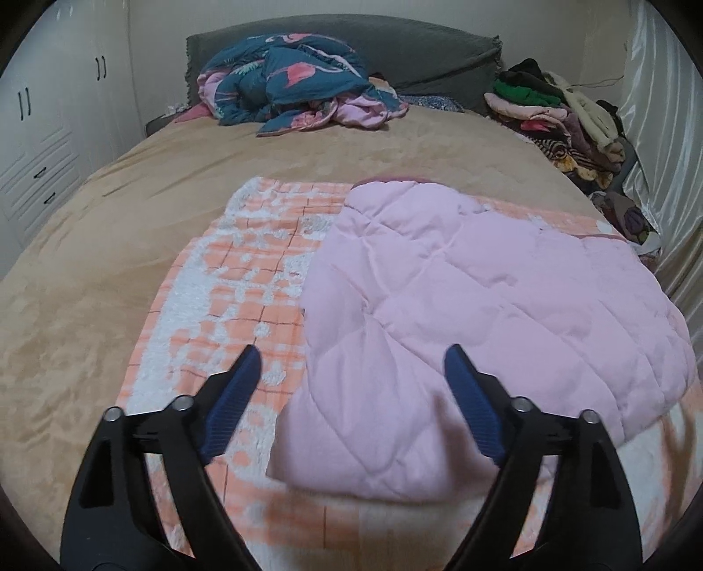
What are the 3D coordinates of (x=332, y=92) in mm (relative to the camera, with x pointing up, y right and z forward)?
(631, -64, 752)

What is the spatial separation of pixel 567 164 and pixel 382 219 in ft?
5.13

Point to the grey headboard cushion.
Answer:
[418, 48]

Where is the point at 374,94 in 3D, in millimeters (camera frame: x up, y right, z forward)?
(635, 79, 769)

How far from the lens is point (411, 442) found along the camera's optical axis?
0.13m

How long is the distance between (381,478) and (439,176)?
583 mm

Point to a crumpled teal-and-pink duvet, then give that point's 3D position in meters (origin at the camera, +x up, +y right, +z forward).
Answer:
(295,84), at (0.665, -0.192, 0.732)

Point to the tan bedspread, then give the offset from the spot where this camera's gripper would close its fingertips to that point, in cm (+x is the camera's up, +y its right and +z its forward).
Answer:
(264, 154), offset (36.1, -22.7, 49.7)

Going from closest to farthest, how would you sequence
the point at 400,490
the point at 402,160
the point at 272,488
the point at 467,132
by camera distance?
the point at 400,490 < the point at 272,488 < the point at 402,160 < the point at 467,132

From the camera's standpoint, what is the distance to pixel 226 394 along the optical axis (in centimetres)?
7.7

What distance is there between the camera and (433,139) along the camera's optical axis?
0.78m

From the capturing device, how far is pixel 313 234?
368 mm

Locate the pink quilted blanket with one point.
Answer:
(462, 316)

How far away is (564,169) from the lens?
3.551 ft

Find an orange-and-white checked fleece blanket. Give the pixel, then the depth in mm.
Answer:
[246, 281], 304 mm

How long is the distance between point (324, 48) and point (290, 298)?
1.20 metres

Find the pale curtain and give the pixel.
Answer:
(659, 132)

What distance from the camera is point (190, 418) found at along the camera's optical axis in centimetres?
6.3

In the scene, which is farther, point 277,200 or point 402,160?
point 402,160

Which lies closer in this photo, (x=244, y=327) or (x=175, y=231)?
(x=244, y=327)

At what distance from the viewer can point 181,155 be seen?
0.68m

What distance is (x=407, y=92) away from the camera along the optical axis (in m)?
1.39

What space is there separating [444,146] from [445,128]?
0.989 ft
